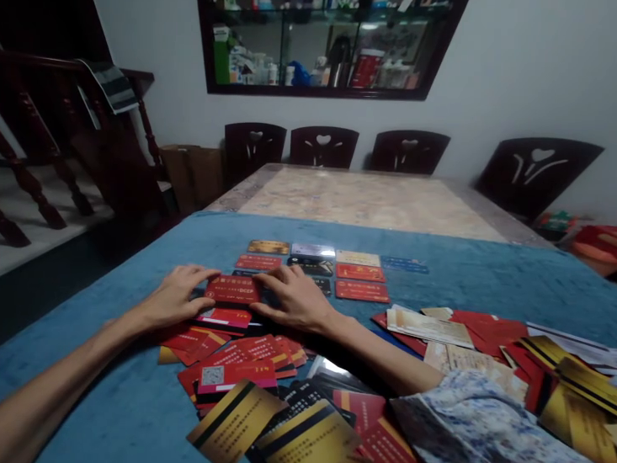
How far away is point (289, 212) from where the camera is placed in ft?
2.579

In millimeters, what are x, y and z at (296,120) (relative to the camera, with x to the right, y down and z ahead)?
(-95, -886, 1750)

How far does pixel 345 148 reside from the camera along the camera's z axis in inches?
71.22

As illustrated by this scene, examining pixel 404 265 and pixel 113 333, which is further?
pixel 404 265

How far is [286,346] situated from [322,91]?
1987 mm

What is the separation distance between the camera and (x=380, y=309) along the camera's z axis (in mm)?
421

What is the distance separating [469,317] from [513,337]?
56 millimetres

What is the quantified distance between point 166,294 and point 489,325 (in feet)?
1.541

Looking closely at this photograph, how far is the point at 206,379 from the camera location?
0.255 meters

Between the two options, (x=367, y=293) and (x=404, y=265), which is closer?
(x=367, y=293)

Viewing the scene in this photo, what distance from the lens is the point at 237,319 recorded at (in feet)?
1.150

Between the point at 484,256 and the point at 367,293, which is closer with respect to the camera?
the point at 367,293

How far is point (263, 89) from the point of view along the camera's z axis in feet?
5.941

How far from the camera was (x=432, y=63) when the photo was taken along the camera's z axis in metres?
1.683

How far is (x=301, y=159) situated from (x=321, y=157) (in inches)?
5.04

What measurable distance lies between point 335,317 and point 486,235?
2.105ft

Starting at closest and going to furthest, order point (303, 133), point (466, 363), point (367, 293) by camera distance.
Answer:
point (466, 363), point (367, 293), point (303, 133)

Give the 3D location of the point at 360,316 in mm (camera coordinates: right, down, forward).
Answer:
(77, 172, 399)

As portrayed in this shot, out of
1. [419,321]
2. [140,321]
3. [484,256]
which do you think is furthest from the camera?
[484,256]

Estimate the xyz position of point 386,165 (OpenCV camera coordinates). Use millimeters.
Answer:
(465, -530, 1847)

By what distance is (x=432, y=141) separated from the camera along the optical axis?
1.804 meters

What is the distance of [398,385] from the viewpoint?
0.263 meters

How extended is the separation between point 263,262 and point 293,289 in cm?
17.6
